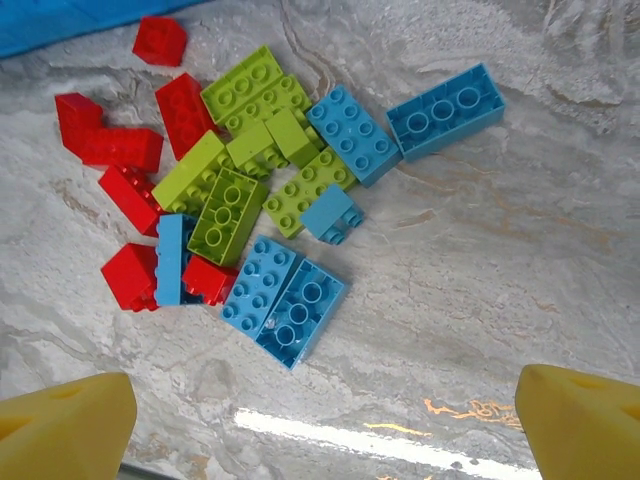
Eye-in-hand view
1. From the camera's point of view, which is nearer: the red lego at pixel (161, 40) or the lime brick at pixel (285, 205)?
Going with the lime brick.
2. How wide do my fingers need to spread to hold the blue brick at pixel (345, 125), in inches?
I'd estimate 1.2 in.
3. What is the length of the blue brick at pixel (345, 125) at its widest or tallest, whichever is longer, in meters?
0.066 m, roughly.
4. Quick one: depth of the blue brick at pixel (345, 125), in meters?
It's 0.256 m away.
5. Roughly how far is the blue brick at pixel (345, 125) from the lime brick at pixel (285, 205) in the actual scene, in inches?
Just about 2.6 in.
